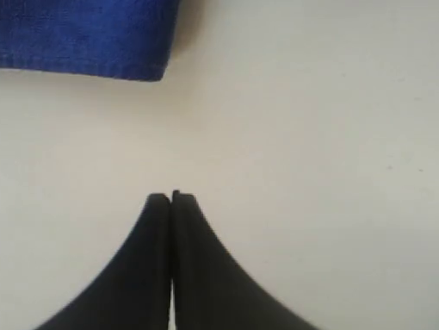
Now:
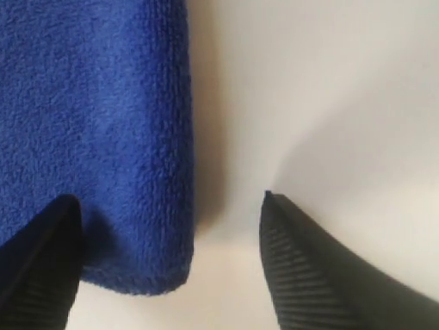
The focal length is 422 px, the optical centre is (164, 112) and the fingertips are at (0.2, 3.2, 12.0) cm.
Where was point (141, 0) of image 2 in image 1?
out of view
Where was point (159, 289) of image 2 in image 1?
[138, 76]
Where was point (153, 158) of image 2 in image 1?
out of view
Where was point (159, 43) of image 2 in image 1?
out of view
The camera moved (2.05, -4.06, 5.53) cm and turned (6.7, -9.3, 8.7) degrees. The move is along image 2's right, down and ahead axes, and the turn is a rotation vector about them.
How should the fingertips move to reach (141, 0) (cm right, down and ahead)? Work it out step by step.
Same point in image 1: out of view, so can't triangulate
Depth ≈ 10.4 cm
Right of the camera = (x − centre x) × depth ÷ focal length = (141 − 164) × 10.4 ÷ 422 = -0.6 cm
Down from the camera = (y − centre y) × depth ÷ focal length = (0 − 112) × 10.4 ÷ 422 = -2.8 cm
From the fingertips = (right, down, depth) − fingertips = (-0.6, -2.8, 10.4) − (0.2, 3.2, 12.0) = (-0.8, -6.0, -1.6) cm
Would the fingertips close on that exact spot? no
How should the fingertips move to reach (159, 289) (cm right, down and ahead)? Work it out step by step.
Same point in image 1: (138, 76)
Lens distortion: small
With the camera's turn undone = (138, 76) rotated by (-6.7, 9.3, -8.7) degrees = (205, 124)
Disparity in y = 124 − 289 = -165 px
Pixels from centre = 124 − 112 = 12 px
Depth = (focal length × move down − pixels from centre × move ahead) ÷ disparity = (422 × (-4.06) − 12 × 5.53) ÷ (-165) = (-1713.32 − 66.36) ÷ (-165) = -1779.68 ÷ (-165) = 10.8 cm
Right of the camera = (x − centre x) × depth ÷ focal length = (159 − 164) × 10.8 ÷ 422 = -0.1 cm
Down from the camera = (y − centre y) × depth ÷ focal length = (289 − 112) × 10.8 ÷ 422 = 4.5 cm
From the fingertips = (right, down, depth) − fingertips = (-0.1, 4.5, 10.8) − (0.2, 3.2, 12.0) = (-0.3, 1.3, -1.2) cm
Would the fingertips close on that exact spot? yes
